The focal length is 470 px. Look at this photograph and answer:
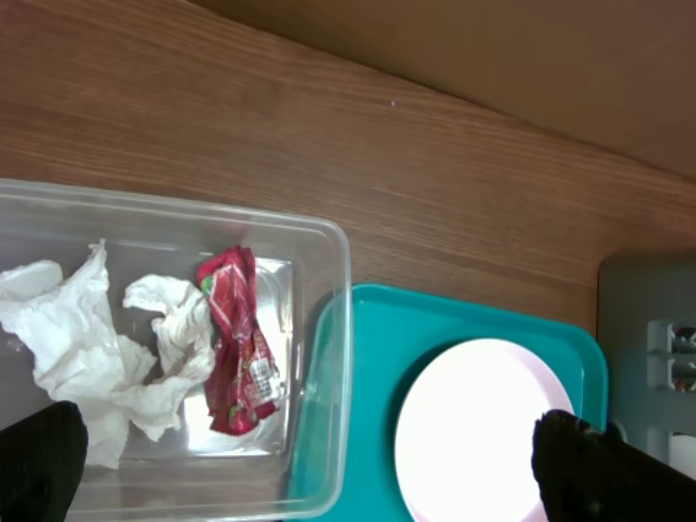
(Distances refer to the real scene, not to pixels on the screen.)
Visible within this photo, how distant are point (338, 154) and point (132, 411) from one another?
0.28m

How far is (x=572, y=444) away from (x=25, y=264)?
0.37 m

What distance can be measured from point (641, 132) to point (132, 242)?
1.670ft

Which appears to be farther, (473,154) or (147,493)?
(473,154)

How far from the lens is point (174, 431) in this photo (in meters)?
0.34

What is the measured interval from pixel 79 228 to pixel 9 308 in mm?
69

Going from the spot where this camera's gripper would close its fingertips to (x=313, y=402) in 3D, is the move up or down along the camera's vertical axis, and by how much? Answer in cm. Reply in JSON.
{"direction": "down", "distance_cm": 8.0}

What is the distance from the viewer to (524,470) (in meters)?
0.44

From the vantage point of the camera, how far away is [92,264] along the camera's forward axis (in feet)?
0.99

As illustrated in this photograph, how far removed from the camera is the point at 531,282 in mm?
495

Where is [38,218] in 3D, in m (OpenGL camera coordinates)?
(-0.209, 0.029, -0.301)

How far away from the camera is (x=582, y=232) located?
52.8cm

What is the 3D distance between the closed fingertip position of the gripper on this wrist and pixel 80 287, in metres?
0.27

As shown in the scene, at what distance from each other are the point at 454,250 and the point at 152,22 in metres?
0.35

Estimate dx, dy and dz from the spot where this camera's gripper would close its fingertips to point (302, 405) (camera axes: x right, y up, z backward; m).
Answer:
(-0.030, -0.084, -0.289)

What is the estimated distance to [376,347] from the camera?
0.42 meters

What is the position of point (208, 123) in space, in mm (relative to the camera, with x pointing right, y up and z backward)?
(-123, 120, -404)

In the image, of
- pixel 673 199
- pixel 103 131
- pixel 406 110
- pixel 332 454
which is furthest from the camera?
pixel 673 199

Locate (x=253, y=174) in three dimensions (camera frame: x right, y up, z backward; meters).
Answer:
(-0.084, 0.076, -0.411)

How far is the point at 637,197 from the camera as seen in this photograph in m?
0.56

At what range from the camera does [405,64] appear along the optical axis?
18.01 inches

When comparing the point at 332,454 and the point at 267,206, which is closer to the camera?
the point at 332,454

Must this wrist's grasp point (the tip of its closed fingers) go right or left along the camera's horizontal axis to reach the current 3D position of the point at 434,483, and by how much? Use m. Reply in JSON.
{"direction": "right", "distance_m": 0.083}

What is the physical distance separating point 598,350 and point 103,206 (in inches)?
18.37

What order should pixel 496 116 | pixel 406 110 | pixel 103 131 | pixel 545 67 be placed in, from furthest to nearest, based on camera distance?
pixel 496 116
pixel 406 110
pixel 545 67
pixel 103 131

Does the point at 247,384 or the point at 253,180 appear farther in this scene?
the point at 253,180

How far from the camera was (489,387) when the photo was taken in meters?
0.44
